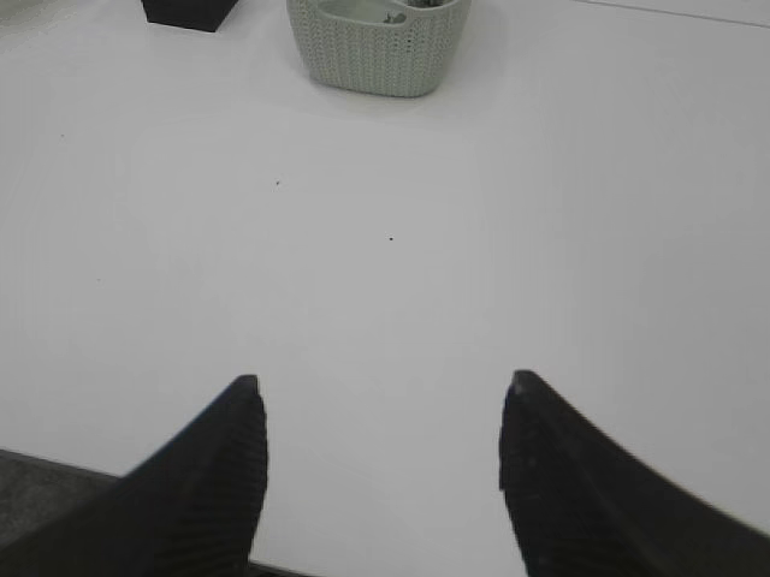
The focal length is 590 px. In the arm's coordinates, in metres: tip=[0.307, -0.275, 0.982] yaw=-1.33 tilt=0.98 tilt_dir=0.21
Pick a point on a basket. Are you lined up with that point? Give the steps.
Basket: pixel (375, 54)
Where the gripper would land if it went straight down: (357, 535)
Error right in the picture ≈ 0.012 m
Error up in the picture ≈ 0.356 m
Picture right, in the arm's axes = (cos(yaw), sin(yaw)) = (cos(-1.33), sin(-1.33)) = (0.238, -0.971)
Picture up, in the arm's axes = (-sin(yaw), cos(yaw)) = (0.971, 0.238)
Move = error right × picture right + error up × picture up = 0.012 × (0.238, -0.971) + 0.356 × (0.971, 0.238) = (0.349, 0.073) m
Target = tip + move = (0.307, -0.275) + (0.349, 0.073) = (0.656, -0.202) m
Distance to move = √(0.349² + 0.073²) = 0.357 m
Lined up (within 0.02 m)? 0.357 ≥ 0.02, so no
